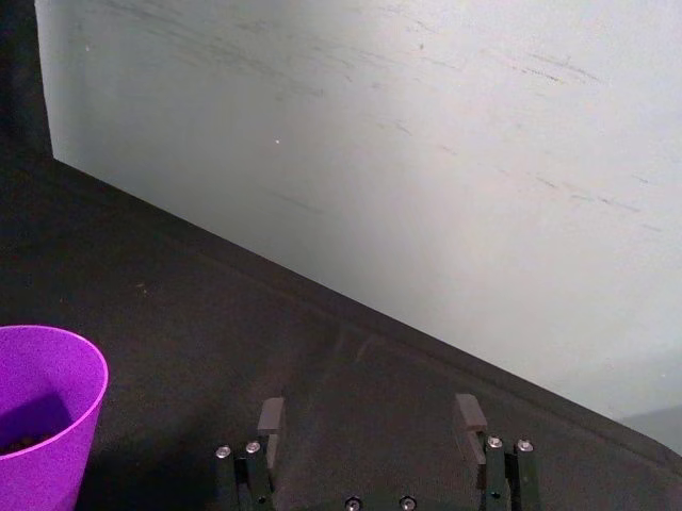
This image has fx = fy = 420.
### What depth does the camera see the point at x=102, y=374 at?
16.3 cm

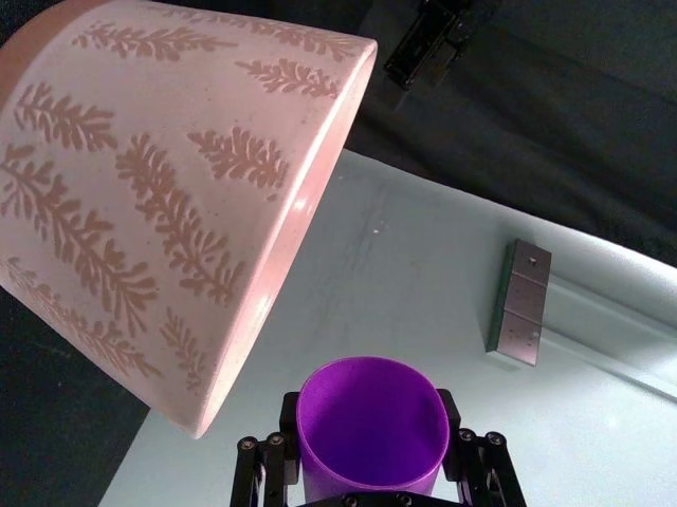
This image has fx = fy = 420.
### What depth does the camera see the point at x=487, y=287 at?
87.5 cm

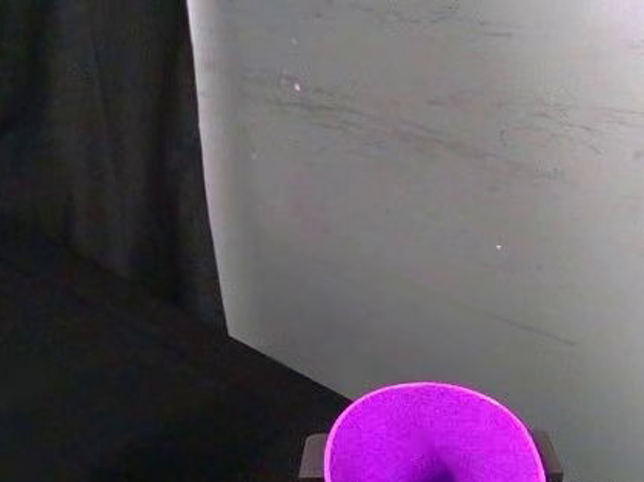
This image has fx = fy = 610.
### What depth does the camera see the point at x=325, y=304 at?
90.4 cm

